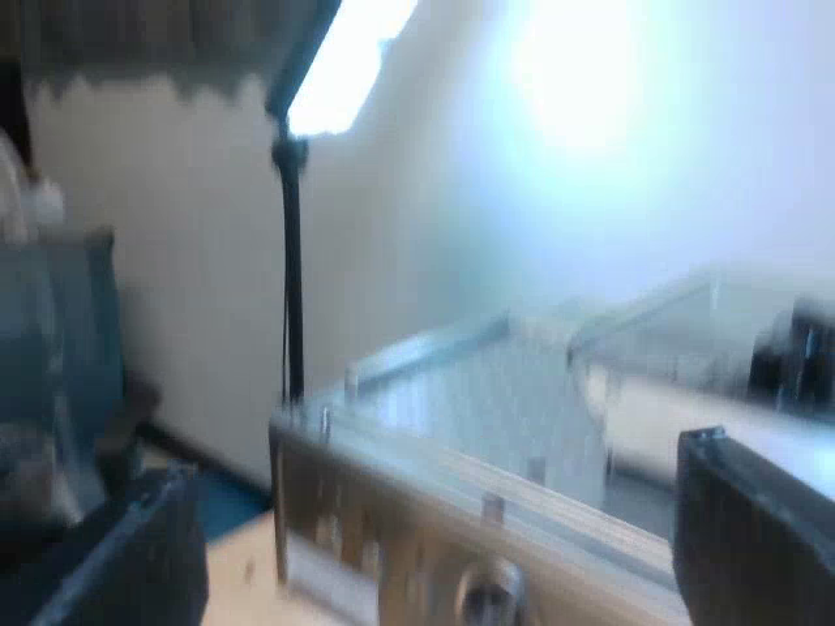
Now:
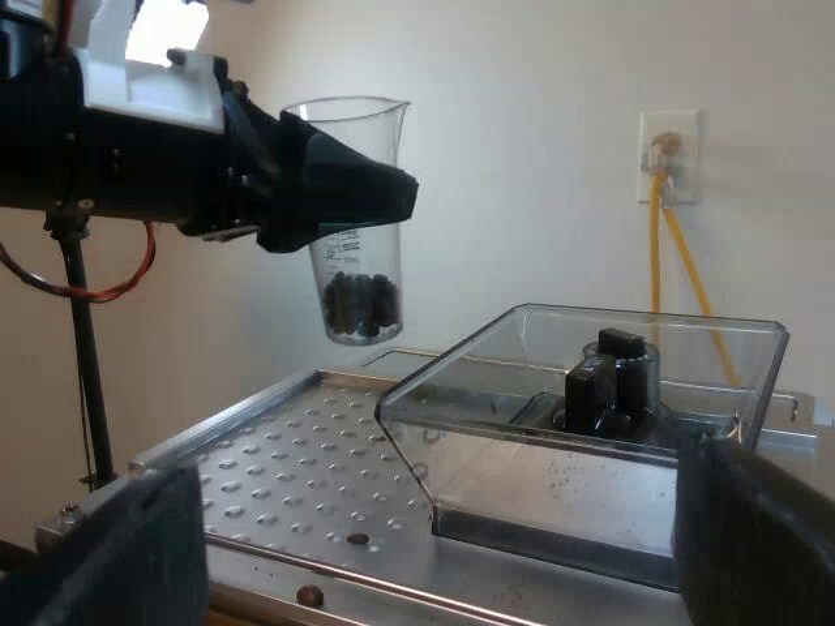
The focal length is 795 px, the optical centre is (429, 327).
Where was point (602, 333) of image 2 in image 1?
[798, 303]
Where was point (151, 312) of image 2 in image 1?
[351, 241]
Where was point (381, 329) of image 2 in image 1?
moved
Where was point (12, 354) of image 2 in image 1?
[228, 268]
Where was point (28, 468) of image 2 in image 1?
[233, 371]
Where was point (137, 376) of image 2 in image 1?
[333, 299]
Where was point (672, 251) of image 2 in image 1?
out of view
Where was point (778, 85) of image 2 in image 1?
out of view
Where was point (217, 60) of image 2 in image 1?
moved
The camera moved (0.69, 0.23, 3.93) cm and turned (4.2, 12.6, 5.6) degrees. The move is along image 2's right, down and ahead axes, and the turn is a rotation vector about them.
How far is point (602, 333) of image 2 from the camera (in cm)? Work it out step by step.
In image 1: (798, 303)
Lens distortion: small
With the camera's turn undone = (798, 303) rotated by (-4.2, -12.6, -5.6) degrees = (601, 336)
Disparity in y = 336 - 333 = 3 px, too small to triangulate
Depth ≈ 38.3 cm
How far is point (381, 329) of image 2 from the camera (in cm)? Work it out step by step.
In image 1: it moved, so can't triangulate
Depth ≈ 40.2 cm
